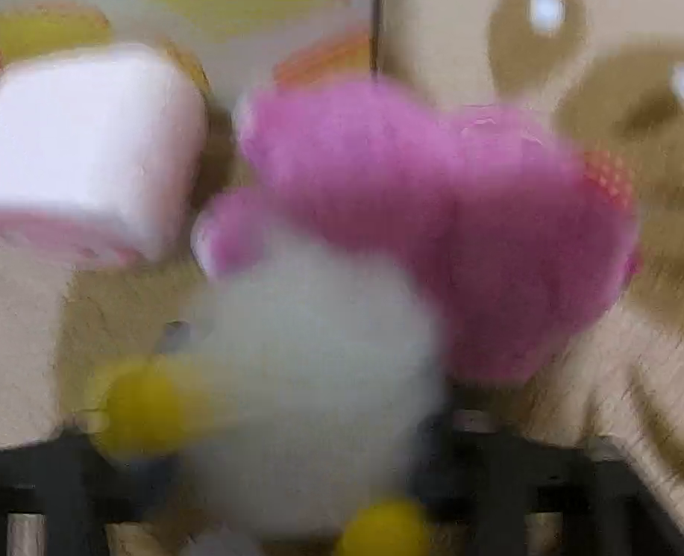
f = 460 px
For this image, determine the depth of pixel <642, 256>.
a. 14.4 cm
b. 8.3 cm
a
Would pixel <463, 275> be more than 20 cm from the camera in this shot?
a. No
b. Yes
a
How far are pixel <664, 75> and pixel <549, 112> from each other?
a. 29.8 cm
b. 8.2 cm
c. 15.6 cm
b
